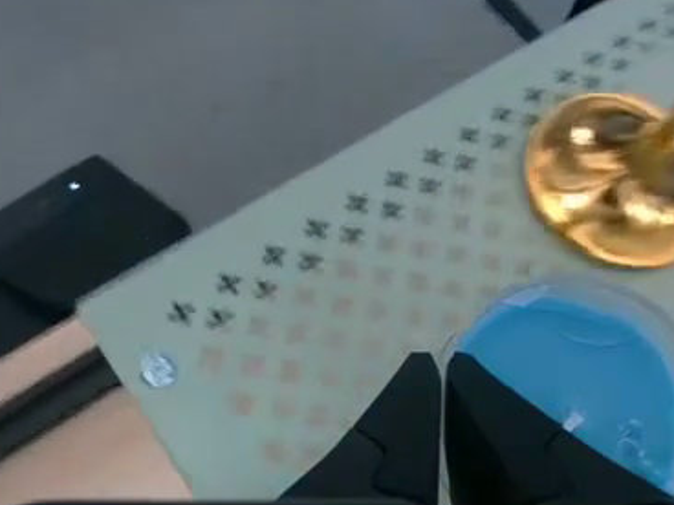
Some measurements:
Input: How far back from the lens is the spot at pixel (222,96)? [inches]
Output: 57.0 in
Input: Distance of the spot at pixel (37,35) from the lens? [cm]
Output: 148.4 cm
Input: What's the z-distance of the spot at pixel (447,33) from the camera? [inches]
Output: 61.5 in
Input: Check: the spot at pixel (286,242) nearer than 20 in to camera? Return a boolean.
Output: true
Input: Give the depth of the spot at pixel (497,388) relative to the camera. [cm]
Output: 8.7 cm
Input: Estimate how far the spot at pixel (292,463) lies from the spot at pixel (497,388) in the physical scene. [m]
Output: 0.091 m
